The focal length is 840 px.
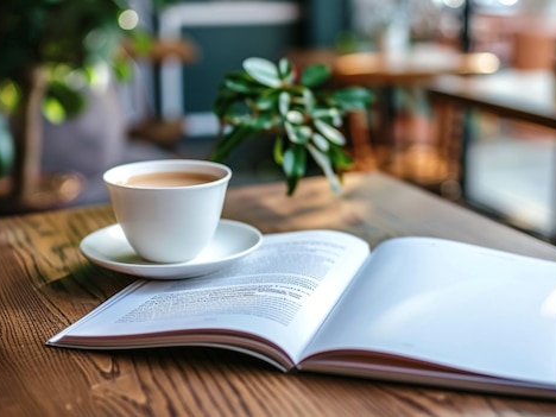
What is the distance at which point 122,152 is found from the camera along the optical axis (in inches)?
113

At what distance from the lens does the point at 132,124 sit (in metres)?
3.66

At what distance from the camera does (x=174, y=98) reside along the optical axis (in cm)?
473

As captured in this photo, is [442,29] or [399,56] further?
[442,29]

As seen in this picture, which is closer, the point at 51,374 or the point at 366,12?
the point at 51,374

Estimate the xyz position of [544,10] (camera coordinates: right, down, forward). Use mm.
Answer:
(1678, -1248, 5274)

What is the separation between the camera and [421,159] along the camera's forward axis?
11.2ft

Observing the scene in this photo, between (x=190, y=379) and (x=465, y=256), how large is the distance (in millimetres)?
317

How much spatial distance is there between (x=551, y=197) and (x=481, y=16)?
5.95ft

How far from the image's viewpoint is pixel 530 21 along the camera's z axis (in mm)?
5237

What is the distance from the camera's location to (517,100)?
2.14 meters

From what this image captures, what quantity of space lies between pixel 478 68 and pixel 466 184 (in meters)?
0.46

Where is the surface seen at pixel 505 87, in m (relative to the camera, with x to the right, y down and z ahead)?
(0.65, -0.35, 2.42)

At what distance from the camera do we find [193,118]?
476 cm

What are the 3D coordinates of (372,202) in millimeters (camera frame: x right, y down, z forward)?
(127, -8, 1137)

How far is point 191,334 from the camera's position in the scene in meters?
0.67

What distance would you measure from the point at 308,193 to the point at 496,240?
12.7 inches

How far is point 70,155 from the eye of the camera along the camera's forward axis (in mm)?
2669

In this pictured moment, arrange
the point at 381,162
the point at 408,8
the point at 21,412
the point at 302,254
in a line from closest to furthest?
the point at 21,412 < the point at 302,254 < the point at 381,162 < the point at 408,8

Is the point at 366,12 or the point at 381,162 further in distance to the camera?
the point at 366,12

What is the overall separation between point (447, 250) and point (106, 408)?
386 mm

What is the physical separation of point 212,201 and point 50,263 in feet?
0.71

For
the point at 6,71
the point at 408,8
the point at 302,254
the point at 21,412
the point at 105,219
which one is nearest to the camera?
the point at 21,412
